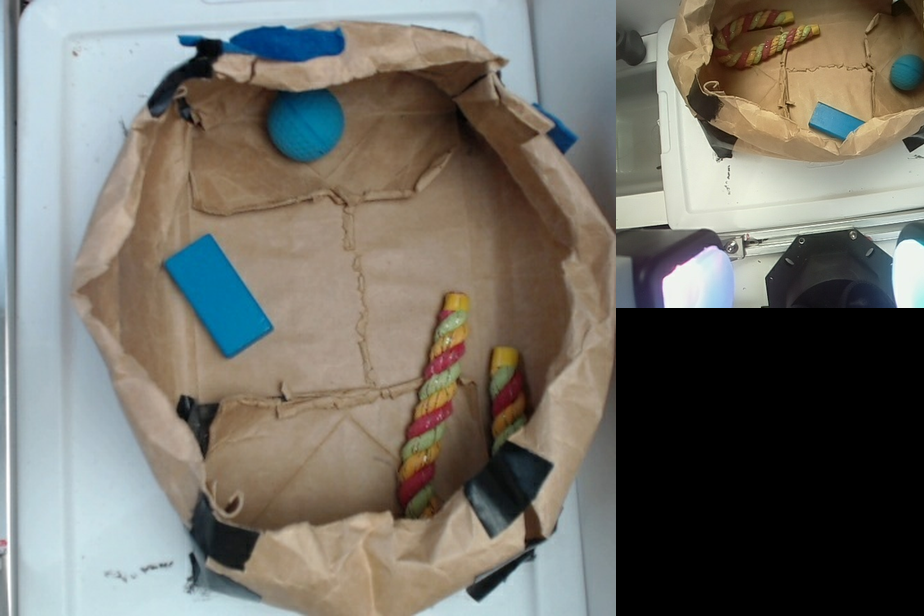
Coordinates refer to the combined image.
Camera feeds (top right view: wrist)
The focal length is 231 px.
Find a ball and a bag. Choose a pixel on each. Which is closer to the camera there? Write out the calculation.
Ball: at (908, 70), depth ~ 25.2 cm
Bag: at (688, 51), depth ~ 19.1 cm
Depths: 19.1 < 25.2
Closer to the camera: bag
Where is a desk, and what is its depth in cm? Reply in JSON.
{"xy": [820, 191], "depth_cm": 28.0}
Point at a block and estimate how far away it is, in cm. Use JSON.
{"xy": [835, 122], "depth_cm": 27.0}
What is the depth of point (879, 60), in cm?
28.3
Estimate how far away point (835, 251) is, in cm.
25.0
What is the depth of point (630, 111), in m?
0.372
